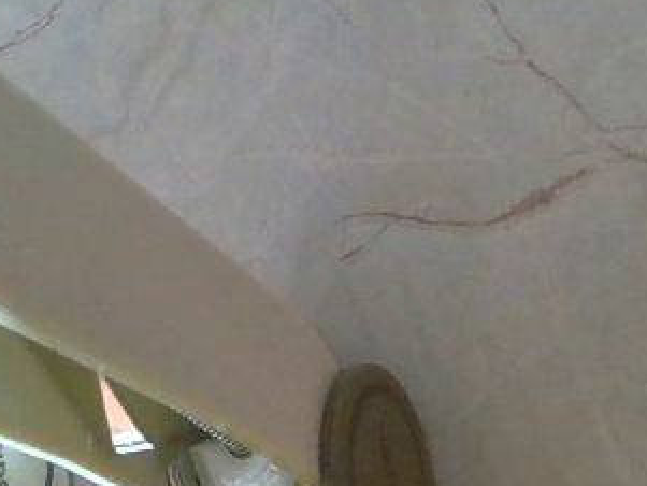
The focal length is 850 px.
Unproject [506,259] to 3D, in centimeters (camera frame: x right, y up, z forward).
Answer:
(2.1, -0.2, 9.7)

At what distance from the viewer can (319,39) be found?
106 mm

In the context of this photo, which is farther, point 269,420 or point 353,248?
point 353,248

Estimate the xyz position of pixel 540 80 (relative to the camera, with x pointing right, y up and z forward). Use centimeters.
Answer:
(2.4, 1.8, 9.5)

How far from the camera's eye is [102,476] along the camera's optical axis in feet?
0.269

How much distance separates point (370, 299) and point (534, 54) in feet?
0.112

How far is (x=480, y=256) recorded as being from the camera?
99 mm

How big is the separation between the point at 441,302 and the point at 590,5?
0.037 m

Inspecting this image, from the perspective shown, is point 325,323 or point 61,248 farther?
point 325,323

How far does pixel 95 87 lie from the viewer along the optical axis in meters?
0.120

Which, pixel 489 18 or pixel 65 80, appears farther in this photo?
pixel 65 80

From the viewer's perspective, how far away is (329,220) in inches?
4.18

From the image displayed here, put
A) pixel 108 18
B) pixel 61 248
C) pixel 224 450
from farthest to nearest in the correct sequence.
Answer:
pixel 108 18 > pixel 224 450 > pixel 61 248

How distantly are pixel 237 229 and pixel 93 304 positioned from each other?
5.7 centimetres

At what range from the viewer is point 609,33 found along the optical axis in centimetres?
9.2

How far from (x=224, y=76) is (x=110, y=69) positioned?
18 mm

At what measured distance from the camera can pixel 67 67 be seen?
12.2cm

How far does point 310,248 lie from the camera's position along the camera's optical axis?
0.107 metres

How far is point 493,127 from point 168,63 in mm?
45

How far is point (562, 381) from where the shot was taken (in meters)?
0.095

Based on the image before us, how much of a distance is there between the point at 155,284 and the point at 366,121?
4.9 centimetres

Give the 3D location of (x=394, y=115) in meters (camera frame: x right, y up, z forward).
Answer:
(0.009, 0.015, 0.103)

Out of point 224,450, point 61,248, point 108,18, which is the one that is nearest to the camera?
point 61,248
